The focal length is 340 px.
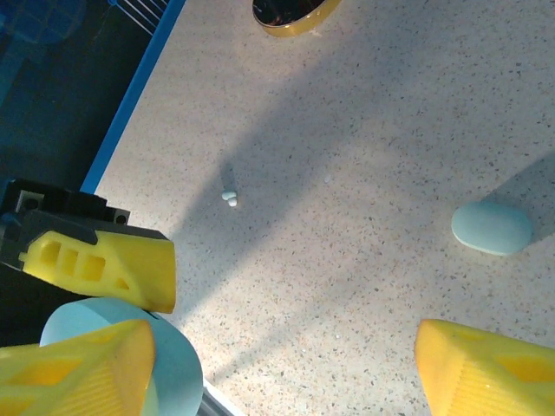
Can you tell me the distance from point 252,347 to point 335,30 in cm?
42.3

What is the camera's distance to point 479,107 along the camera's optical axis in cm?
33.7

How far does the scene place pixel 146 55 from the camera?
70.4 cm

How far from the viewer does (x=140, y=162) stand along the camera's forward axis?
1.977 ft

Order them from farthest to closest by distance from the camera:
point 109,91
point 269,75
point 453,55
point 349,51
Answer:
point 109,91 → point 269,75 → point 349,51 → point 453,55

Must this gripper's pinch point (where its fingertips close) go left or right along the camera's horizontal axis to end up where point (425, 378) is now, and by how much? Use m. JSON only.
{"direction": "right", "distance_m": 0.037}

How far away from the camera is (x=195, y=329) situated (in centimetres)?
44.0

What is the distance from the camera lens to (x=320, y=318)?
361 millimetres

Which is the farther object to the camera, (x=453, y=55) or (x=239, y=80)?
(x=239, y=80)

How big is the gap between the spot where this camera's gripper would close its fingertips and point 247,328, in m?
0.33

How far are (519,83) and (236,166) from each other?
1.110ft

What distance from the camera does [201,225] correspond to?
484mm

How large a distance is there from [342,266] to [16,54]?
2.065 ft

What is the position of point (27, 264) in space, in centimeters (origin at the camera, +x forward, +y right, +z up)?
(13.6, -10.2, -2.2)

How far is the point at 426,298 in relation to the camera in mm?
315

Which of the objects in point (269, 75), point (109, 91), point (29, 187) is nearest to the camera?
point (29, 187)

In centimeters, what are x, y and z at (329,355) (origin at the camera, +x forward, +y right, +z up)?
(34.6, 5.1, -14.8)

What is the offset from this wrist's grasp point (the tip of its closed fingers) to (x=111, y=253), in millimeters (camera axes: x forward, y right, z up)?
(32, -64, 19)

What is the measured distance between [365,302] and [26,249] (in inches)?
11.42

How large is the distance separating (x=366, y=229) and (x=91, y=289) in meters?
0.29

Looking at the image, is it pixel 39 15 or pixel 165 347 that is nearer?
pixel 165 347

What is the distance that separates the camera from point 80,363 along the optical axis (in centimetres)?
6.8

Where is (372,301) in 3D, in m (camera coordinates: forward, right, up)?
(0.339, 0.094, -0.090)

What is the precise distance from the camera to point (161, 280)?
129mm

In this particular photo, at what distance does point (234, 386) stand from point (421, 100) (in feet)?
1.26

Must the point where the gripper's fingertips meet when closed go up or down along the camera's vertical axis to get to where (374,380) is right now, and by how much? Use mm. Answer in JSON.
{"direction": "down", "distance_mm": 125}

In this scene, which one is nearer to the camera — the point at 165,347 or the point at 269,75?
the point at 165,347
